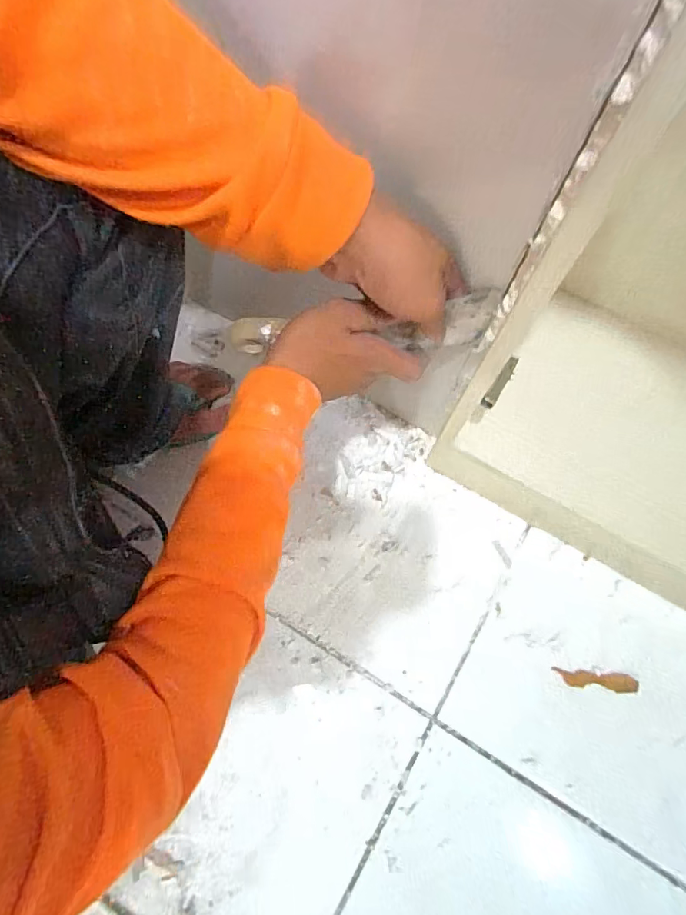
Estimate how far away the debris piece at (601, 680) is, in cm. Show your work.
Edge pixels: (557, 675), (639, 684)
True size: about 8.9 cm
Apparent size = sqrt((639 - 557)^2 + (684 - 675)^2) = 82 px
Focal length: about 470 px
Depth = focal length * true size / apparent size = 470 * 8.9 / 82 = 51.0 cm
